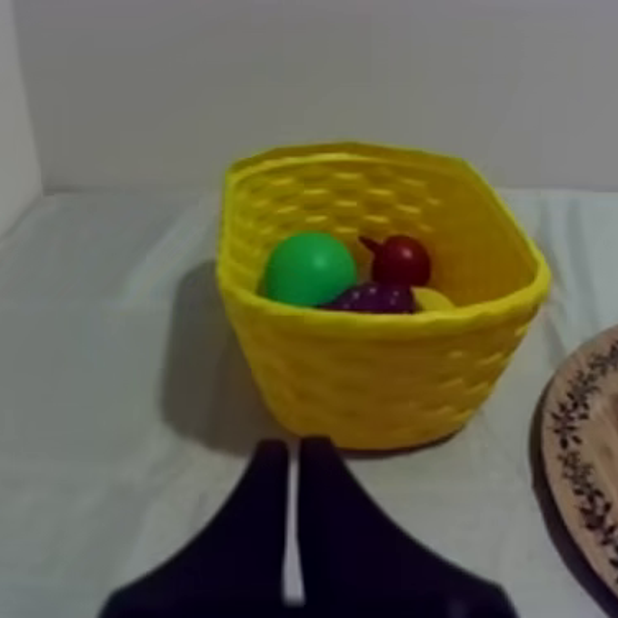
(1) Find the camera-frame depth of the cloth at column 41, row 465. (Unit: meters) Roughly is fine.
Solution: 0.38 meters
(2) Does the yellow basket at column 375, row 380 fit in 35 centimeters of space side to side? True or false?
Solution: true
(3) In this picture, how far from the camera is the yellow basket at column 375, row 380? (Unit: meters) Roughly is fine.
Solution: 0.33 meters
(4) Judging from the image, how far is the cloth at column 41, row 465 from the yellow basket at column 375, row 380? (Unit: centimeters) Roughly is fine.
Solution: 22 centimeters
